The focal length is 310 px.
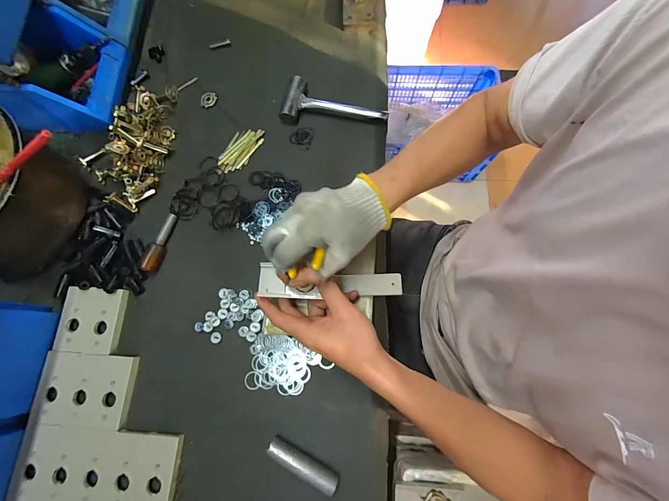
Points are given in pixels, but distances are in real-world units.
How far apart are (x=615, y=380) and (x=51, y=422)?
24.87 inches

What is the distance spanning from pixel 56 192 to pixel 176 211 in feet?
0.52

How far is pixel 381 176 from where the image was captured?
0.36 metres

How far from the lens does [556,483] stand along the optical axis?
0.31 meters

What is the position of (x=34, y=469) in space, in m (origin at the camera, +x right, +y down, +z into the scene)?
(-0.395, 0.288, 0.407)

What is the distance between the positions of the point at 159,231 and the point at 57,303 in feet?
0.60

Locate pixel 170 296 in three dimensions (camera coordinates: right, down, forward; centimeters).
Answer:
(-24.6, 6.9, 46.4)

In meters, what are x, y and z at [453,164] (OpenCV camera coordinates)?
(0.154, -0.112, 0.400)

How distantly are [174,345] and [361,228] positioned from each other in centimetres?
32.4

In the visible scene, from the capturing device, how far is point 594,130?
24.7cm

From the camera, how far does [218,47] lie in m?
0.57

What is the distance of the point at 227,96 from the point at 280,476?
1.954ft

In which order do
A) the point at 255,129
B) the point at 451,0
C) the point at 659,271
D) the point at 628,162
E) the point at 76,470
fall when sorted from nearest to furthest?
the point at 659,271, the point at 628,162, the point at 76,470, the point at 255,129, the point at 451,0

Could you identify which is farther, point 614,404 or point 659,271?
point 614,404

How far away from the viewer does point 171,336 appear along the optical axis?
44.9cm

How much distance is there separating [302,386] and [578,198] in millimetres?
375

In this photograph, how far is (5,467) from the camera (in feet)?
1.32

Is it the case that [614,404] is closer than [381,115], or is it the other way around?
[614,404]

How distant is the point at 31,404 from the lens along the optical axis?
42.5 centimetres

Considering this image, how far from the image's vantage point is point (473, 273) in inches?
16.38

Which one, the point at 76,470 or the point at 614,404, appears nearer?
the point at 614,404

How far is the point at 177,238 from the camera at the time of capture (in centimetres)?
48.6

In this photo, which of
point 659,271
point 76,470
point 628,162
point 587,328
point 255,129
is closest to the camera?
point 659,271
